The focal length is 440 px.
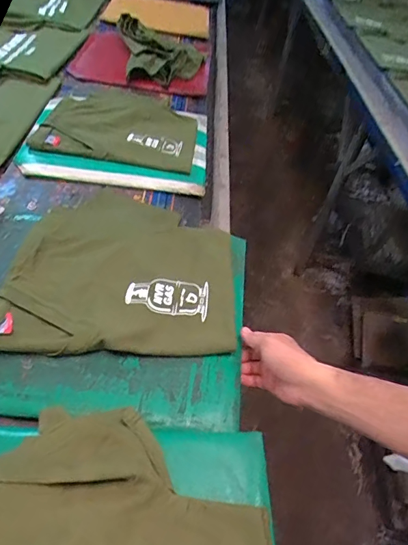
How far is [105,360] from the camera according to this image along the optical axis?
1.924 ft

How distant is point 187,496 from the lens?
46.4cm

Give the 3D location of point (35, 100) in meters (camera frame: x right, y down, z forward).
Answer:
(-0.447, -0.456, 1.162)

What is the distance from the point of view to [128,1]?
2187 mm

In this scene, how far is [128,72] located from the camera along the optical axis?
1.280 meters

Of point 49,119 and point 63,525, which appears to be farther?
point 49,119

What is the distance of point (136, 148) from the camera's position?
98.8cm

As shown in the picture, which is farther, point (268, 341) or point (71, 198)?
point (71, 198)

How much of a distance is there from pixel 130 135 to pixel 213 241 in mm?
413

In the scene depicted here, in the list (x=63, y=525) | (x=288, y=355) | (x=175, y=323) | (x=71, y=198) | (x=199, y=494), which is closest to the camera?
(x=63, y=525)

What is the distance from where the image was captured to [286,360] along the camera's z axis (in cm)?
55.5

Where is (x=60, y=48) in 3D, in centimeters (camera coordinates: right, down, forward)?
(-46.5, -72.6, 141.8)

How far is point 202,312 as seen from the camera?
0.644 m

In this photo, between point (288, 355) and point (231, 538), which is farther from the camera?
point (288, 355)

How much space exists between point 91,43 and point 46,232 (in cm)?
96.2

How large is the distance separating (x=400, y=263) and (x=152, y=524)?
180.4cm

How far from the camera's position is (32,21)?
5.000 ft

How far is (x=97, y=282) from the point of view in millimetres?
683

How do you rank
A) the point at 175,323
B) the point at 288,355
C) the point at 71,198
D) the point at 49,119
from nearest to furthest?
the point at 288,355, the point at 175,323, the point at 71,198, the point at 49,119

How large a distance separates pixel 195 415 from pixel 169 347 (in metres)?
0.103

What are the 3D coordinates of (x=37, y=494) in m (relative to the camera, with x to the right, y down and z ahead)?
(-0.168, 0.223, 0.435)

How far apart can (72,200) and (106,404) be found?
1.527 feet

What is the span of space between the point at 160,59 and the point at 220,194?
2.107ft
